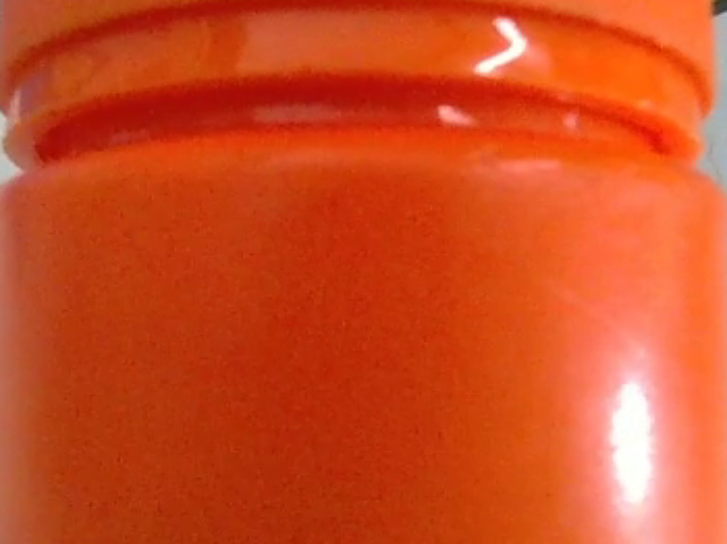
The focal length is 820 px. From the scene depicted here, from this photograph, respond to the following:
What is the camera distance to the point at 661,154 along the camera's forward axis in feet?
0.200

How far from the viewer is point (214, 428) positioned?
0.048m

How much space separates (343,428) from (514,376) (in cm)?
1.1

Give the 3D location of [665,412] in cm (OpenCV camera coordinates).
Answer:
(2.0, 0.9, 5.3)

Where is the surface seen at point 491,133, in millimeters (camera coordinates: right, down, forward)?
(8, -9, 52)

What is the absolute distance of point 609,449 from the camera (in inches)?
2.01

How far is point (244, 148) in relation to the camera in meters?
0.049

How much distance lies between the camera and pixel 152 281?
50 mm

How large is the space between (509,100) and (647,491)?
0.026 m

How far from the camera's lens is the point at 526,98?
5.2 cm

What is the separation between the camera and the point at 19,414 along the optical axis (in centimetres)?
5.5

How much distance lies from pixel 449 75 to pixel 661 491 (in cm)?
3.0

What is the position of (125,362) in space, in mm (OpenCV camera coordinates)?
(-15, 6, 50)

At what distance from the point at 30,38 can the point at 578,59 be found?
37 mm

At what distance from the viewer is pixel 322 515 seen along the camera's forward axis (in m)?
0.048

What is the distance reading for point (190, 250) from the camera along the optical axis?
0.049 meters
